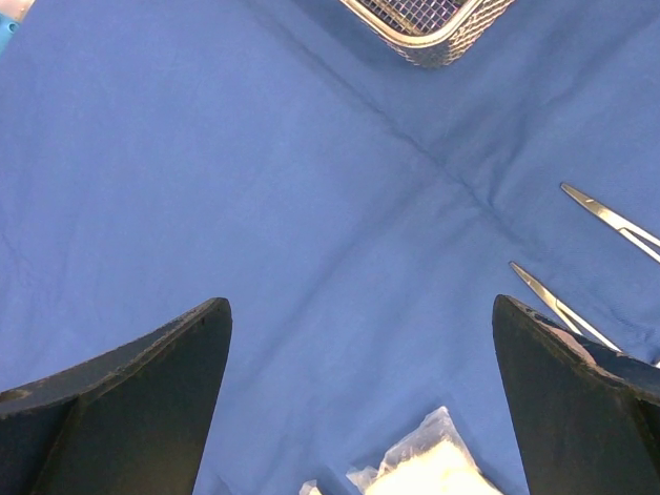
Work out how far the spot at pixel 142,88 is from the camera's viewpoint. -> Estimated at 38.6 centimeters.
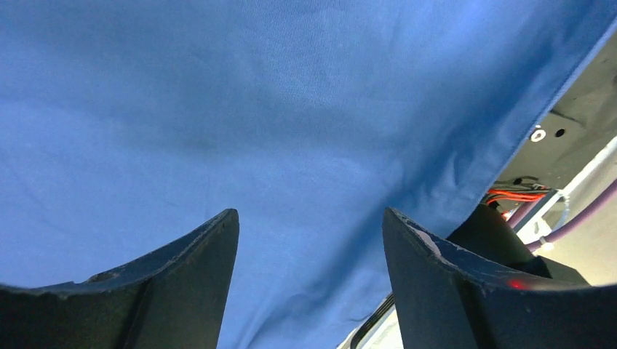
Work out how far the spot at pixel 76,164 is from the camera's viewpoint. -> Estimated at 18.5 centimeters.
